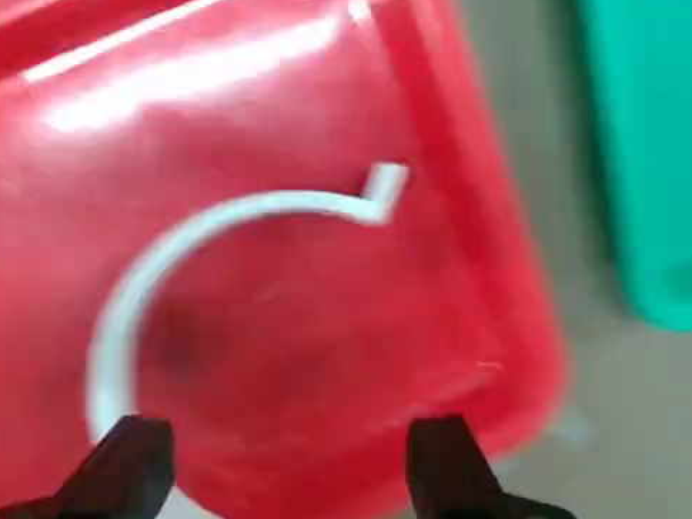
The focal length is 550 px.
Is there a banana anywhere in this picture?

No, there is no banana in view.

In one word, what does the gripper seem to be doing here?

Grasping

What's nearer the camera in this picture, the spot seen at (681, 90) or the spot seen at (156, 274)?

spot seen at (156, 274)

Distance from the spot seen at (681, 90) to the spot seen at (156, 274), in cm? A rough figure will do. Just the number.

26

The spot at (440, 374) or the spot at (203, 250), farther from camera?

spot at (440, 374)

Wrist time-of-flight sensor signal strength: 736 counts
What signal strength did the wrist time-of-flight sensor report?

The sensor reported a signal strength of 736 counts.

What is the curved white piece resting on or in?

The curved white piece is in the red tray.

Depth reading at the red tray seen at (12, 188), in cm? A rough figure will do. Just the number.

22

